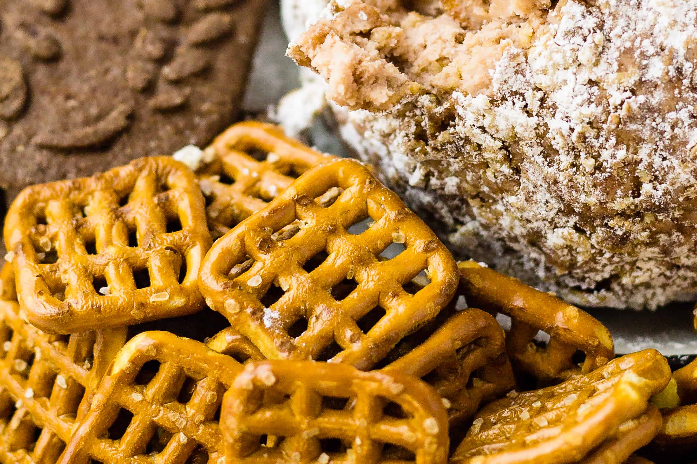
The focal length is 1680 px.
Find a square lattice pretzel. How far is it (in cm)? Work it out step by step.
Pixel: (330, 271)
Edge pixels: (199, 281), (451, 258)
Apparent size = √((451 − 199)² + (281 − 258)²) = 253 px
Actual size ≈ 3.5 cm
Distance from the camera = focal length × actual size ÷ apparent size = 1680 × 3.5 ÷ 253 = 23.2 cm
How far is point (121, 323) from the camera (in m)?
0.24
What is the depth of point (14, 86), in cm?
28.3
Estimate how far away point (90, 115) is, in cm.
28.3
